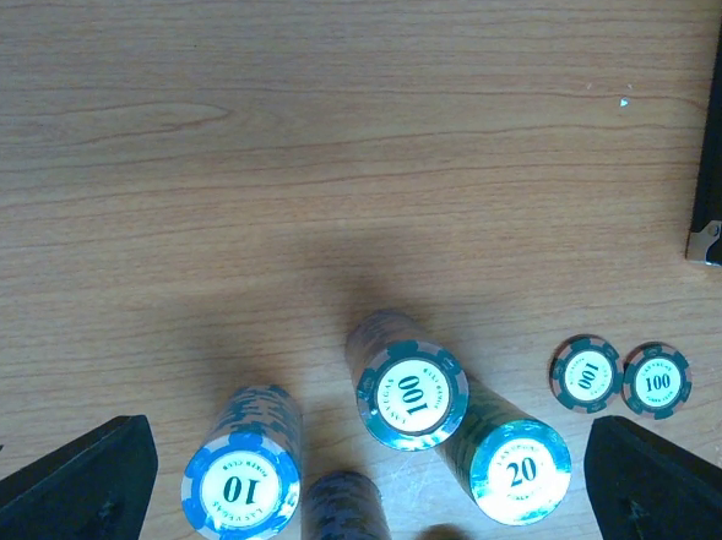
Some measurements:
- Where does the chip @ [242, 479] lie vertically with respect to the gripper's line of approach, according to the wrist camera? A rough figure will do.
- Down: 60 mm.
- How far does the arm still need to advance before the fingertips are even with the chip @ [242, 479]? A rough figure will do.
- 45 mm.
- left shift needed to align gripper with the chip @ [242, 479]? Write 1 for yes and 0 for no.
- 1
